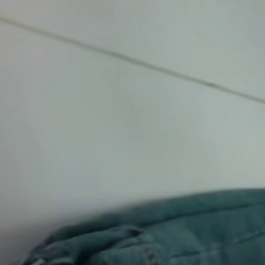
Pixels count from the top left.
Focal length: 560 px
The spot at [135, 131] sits 45 cm from the camera.
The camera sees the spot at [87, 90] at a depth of 44 cm.
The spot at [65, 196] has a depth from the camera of 37 cm.
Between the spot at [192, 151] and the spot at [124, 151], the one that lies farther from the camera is the spot at [192, 151].
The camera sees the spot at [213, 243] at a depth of 42 cm.
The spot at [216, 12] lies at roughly 68 cm from the camera.
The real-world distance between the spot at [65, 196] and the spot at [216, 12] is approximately 39 cm.
